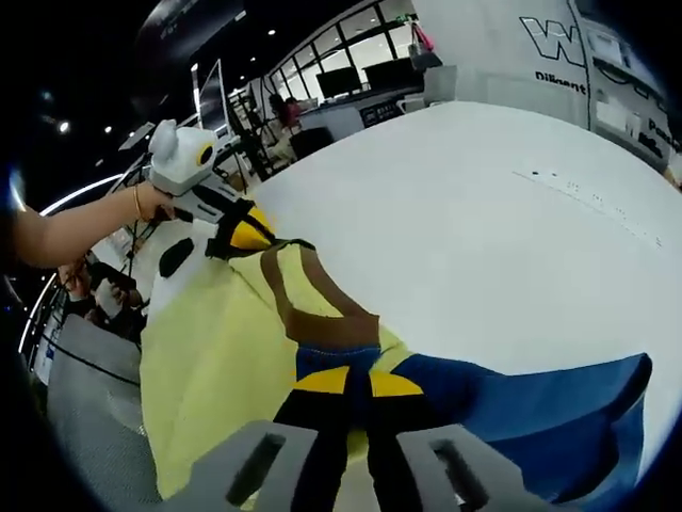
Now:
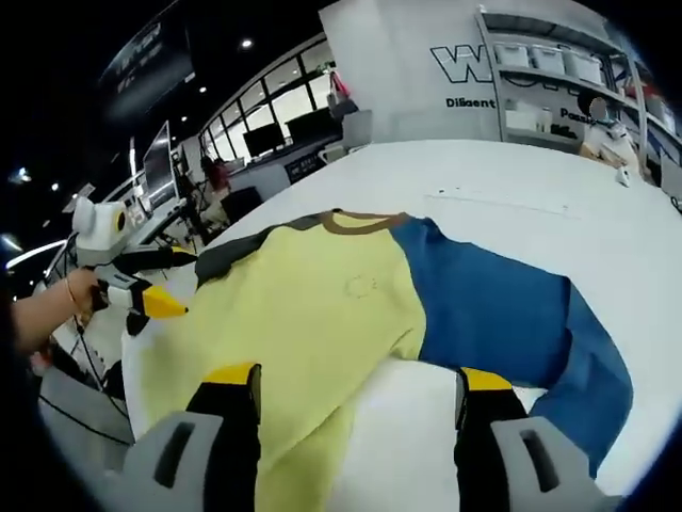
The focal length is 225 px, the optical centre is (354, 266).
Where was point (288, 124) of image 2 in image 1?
[365, 70]
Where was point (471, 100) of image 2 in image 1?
[561, 80]
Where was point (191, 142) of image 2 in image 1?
[259, 81]
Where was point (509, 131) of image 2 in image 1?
[599, 124]
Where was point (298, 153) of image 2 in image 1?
[375, 99]
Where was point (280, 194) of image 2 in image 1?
[350, 138]
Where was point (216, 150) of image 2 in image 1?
[289, 90]
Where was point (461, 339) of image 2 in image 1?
[522, 395]
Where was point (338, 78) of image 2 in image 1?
[420, 30]
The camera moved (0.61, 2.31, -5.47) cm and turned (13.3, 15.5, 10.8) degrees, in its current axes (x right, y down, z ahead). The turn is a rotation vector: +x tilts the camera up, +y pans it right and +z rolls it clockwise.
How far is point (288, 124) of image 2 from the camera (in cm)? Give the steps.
Same point in image 1: (365, 70)
Lens distortion: too large to triangulate
Depth by eye ≈ 314.5 cm
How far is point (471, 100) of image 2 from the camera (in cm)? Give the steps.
Same point in image 1: (561, 80)
Lens distortion: too large to triangulate
Depth by eye ≈ 162.7 cm
